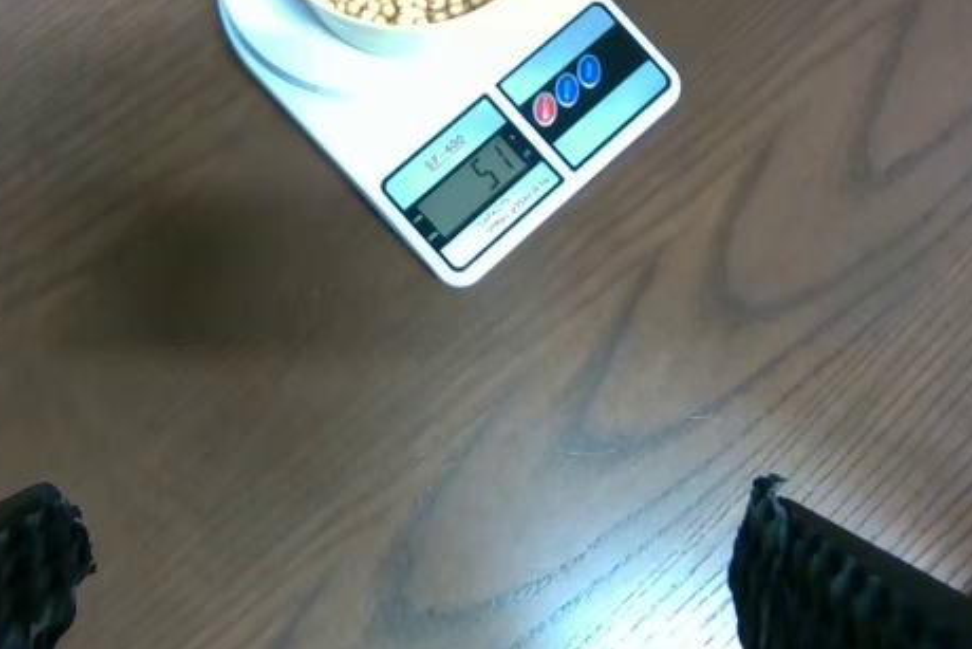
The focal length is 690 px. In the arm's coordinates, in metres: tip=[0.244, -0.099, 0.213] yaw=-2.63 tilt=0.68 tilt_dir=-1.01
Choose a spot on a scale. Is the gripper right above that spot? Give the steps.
Scale: pixel (472, 130)
Where the gripper would land: (429, 475)
Offset right in the image: about 0.019 m
Offset up in the image: about 0.156 m
Image right, in the arm's axes = (cos(yaw), sin(yaw)) = (cos(-2.63), sin(-2.63)) = (-0.872, -0.490)
Image up, in the arm's axes = (-sin(yaw), cos(yaw)) = (0.490, -0.872)
Move = offset right * image right + offset up * image up = 0.019 * (-0.872, -0.490) + 0.156 * (0.490, -0.872) = (0.060, -0.145) m
Target = tip + move = (0.244, -0.099) + (0.060, -0.145) = (0.304, -0.244) m
Length of the move = sqrt(0.060^2 + (-0.145)^2) = 0.157 m
Lined up (within 0.02 m)? 0.157 >= 0.02, so no
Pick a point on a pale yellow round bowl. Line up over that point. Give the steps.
Pale yellow round bowl: pixel (387, 39)
Where the gripper would land: (429, 475)
Offset right in the image: about -0.019 m
Offset up in the image: about 0.181 m
Image right, in the arm's axes = (cos(yaw), sin(yaw)) = (cos(-2.63), sin(-2.63)) = (-0.872, -0.490)
Image up, in the arm's axes = (-sin(yaw), cos(yaw)) = (0.490, -0.872)
Move = offset right * image right + offset up * image up = -0.019 * (-0.872, -0.490) + 0.181 * (0.490, -0.872) = (0.105, -0.149) m
Target = tip + move = (0.244, -0.099) + (0.105, -0.149) = (0.349, -0.248) m
Length of the move = sqrt(0.105^2 + (-0.149)^2) = 0.182 m
Lined up before moving (within 0.02 m)? 0.182 >= 0.02, so no
